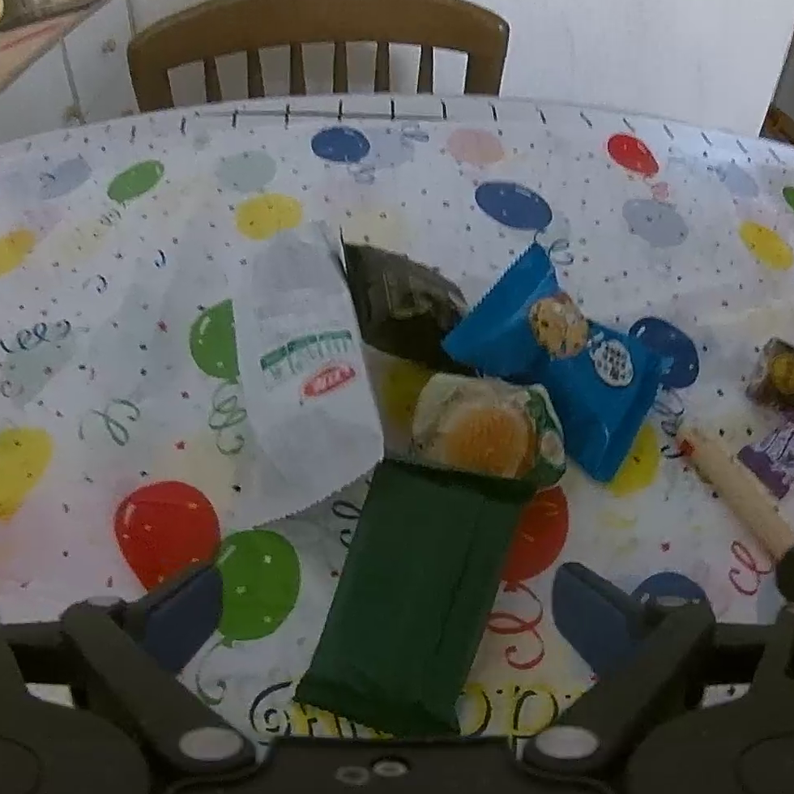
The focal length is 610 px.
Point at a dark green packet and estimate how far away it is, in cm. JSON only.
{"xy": [433, 534], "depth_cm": 17.9}
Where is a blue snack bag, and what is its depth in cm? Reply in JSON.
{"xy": [527, 332], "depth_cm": 22.1}
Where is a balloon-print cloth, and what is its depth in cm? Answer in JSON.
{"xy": [32, 438], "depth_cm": 22.8}
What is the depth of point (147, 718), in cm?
6.3
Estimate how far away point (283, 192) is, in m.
0.336
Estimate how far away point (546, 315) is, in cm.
22.0
